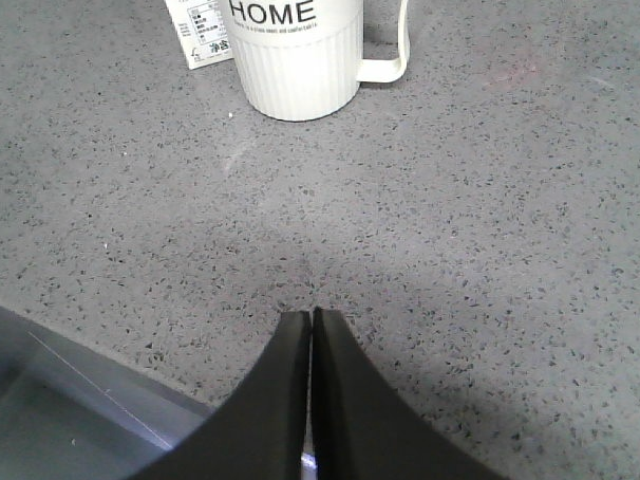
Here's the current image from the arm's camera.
How far off is the point at 586,242 from whoever took this picture? Answer in centimeters. Round it. Spell it out.
twenty-five centimetres
Is the point at 91,453 less than 170 centimetres from the camera?
yes
Please tell me the depth of the point at 144,93 as seen from the camera. Answer in centimeters. Round it. Spell it out.
thirty-four centimetres
Tell me the distance from the camera to the point at 542,96. Answer in centimeters. Round it. Spell it out.
thirty-one centimetres
Quick one: how much further out is the point at 57,144 than the point at 227,387? Answer in centimeters. Round it. Spell it out.
ten centimetres
What's the z-distance of the point at 524,114 from the camera? Answer in centimeters. Round it. Spell it out.
thirty centimetres
How far from the point at 524,114 is the point at 144,93? Answer in centimeters. Round it. Spell it out.
twenty-four centimetres
